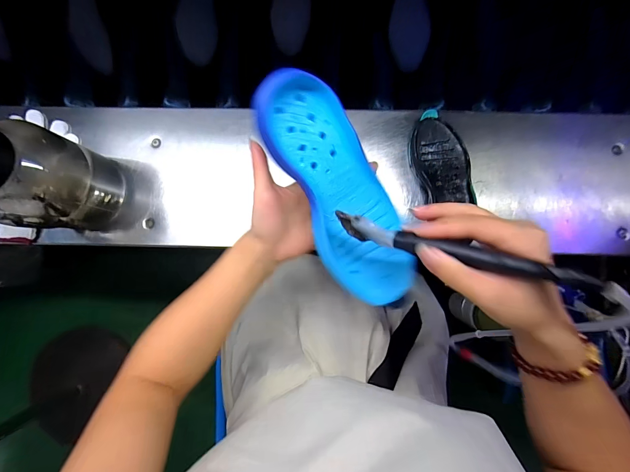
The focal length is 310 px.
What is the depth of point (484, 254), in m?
0.215
